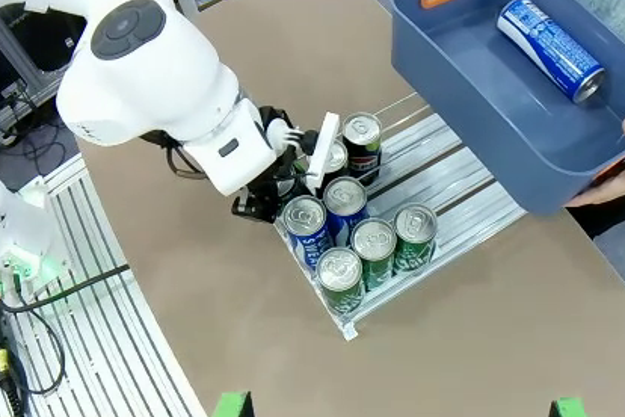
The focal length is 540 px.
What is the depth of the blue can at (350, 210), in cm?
64.2
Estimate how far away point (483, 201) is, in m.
0.79
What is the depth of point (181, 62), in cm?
41.3
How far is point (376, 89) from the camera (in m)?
0.86
